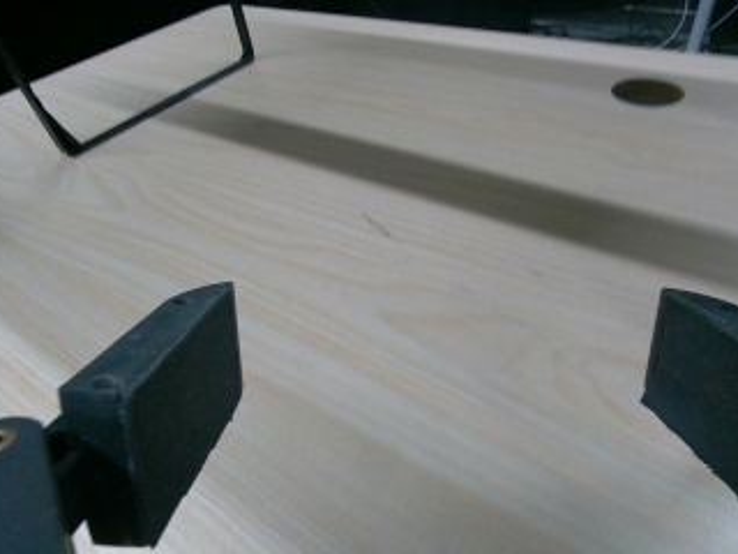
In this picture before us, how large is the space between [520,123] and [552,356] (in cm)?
20.2

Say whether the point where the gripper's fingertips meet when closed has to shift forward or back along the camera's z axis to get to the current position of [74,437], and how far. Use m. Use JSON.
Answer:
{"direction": "back", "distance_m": 0.048}

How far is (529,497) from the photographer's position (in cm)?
16.4

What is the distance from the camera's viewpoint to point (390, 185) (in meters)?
0.308

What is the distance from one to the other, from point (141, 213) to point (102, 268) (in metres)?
0.050

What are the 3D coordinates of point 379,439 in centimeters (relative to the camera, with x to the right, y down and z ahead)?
(0.4, 6.1, 18.7)

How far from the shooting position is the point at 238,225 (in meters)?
0.300

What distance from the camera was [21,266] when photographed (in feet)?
0.984

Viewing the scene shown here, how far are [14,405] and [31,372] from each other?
0.017m

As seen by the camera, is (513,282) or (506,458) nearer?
(506,458)

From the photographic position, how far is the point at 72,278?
285 mm

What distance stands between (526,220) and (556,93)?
0.525 feet

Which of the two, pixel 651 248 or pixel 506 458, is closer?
pixel 506 458

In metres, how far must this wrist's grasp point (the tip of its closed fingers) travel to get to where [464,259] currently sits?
0.145

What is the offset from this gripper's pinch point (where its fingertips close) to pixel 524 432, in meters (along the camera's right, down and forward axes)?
(0.042, 0.051, 0.069)

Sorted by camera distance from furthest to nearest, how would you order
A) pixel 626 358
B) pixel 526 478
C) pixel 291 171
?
pixel 291 171, pixel 626 358, pixel 526 478

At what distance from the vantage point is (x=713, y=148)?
294 mm

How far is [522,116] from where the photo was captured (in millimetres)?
352

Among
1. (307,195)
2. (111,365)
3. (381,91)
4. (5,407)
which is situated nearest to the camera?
(111,365)

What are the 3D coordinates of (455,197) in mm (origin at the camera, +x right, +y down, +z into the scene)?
(51, -46, 290)

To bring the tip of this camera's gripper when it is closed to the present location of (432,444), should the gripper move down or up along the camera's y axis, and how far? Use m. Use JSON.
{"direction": "down", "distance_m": 0.055}

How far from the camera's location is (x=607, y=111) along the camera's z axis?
34.2cm

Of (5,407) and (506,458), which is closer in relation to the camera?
(506,458)

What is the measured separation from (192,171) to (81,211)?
0.073 m

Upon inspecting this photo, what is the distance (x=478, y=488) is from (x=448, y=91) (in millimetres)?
316

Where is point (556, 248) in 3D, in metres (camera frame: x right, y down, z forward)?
(0.096, -0.015, 0.249)

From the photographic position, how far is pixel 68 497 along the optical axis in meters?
0.061
